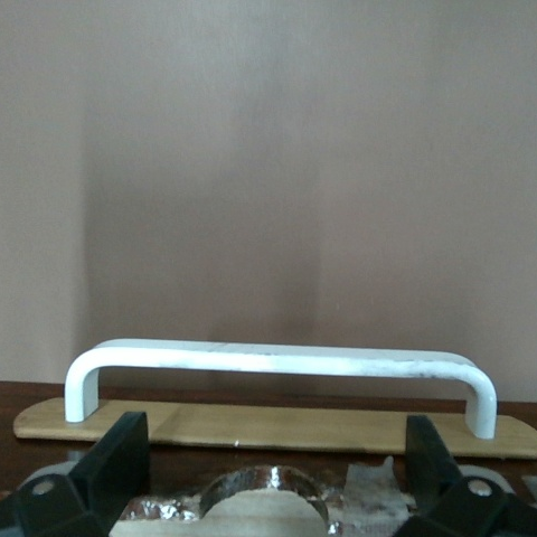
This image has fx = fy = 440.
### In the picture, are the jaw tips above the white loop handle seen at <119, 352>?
No.

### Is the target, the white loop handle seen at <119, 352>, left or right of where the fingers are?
Hmm, left.

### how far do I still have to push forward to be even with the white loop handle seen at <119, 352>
28 mm ahead.

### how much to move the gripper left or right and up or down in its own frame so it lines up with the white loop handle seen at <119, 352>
Shift 72 mm to the left and 25 mm up.

